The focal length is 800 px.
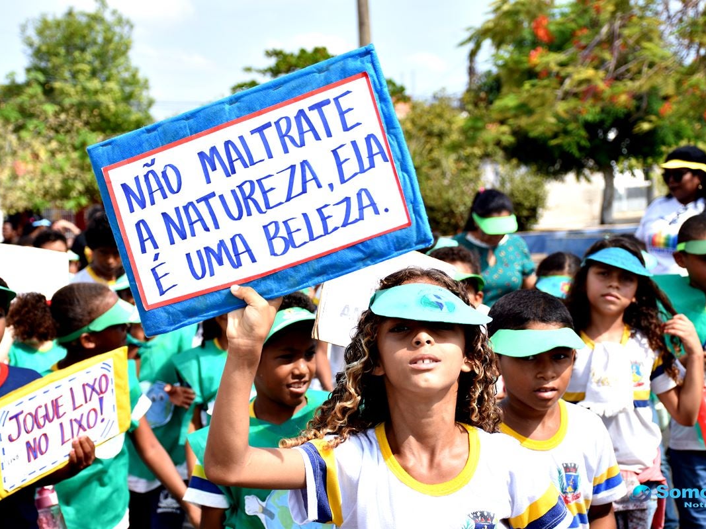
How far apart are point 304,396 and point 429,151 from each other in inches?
925

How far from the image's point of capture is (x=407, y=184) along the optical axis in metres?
2.05

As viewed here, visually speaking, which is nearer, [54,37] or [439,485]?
[439,485]

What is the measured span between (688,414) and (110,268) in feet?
12.1

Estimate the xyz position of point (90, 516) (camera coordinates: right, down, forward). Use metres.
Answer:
(-1.08, 1.04, 3.30)

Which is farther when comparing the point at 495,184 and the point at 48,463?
the point at 495,184

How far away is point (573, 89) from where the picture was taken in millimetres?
9327

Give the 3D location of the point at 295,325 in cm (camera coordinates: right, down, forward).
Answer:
(-21, 22, 294)

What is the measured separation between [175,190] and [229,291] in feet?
1.00

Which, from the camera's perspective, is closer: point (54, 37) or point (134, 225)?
point (134, 225)

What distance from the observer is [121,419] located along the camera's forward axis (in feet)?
9.92

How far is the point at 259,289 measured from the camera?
6.69 feet

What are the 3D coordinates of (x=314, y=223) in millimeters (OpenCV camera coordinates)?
(-99, -105, 2056)

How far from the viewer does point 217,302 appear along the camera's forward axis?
2.04m

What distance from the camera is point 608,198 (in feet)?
102

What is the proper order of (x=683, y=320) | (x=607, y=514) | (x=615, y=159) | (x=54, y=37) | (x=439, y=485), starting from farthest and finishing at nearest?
1. (x=54, y=37)
2. (x=615, y=159)
3. (x=683, y=320)
4. (x=607, y=514)
5. (x=439, y=485)

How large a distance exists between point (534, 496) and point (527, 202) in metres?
24.0

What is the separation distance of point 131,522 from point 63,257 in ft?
5.07

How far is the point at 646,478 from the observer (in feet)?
10.7

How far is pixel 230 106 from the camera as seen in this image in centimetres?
207

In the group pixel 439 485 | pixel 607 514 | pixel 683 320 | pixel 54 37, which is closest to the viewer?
pixel 439 485

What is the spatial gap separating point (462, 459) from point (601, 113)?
22828 mm

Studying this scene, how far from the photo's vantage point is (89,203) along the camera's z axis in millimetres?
33971
